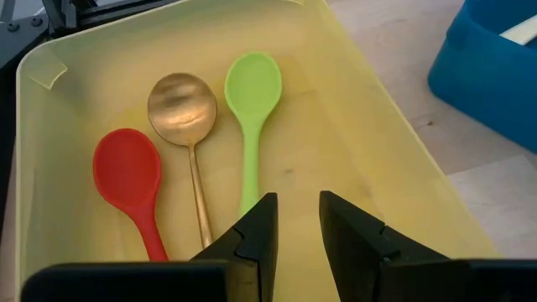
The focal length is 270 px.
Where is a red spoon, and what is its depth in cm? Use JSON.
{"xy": [130, 181], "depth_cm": 17.1}
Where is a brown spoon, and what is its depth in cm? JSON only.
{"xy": [182, 106], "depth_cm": 19.2}
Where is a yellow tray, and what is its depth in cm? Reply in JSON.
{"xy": [378, 151], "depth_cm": 18.6}
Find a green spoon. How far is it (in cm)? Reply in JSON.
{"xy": [251, 92], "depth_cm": 18.9}
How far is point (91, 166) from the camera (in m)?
0.184
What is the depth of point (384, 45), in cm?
22.3
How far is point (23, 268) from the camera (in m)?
0.117
